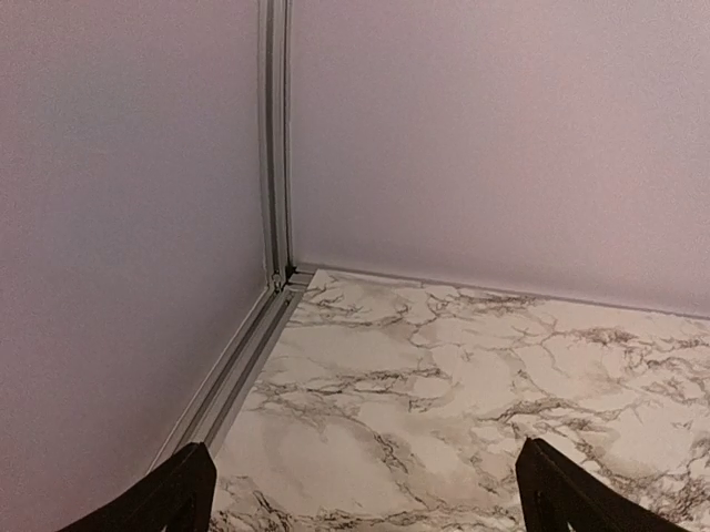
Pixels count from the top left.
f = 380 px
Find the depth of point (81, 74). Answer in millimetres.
Approximately 159 millimetres.
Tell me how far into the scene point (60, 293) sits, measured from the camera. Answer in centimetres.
Point (60, 293) sits about 17.4 centimetres away.
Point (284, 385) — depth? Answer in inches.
Estimated at 12.7 inches.
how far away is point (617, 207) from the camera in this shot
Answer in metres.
Approximately 0.416 metres.
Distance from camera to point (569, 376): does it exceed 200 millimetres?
yes
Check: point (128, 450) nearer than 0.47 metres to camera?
yes
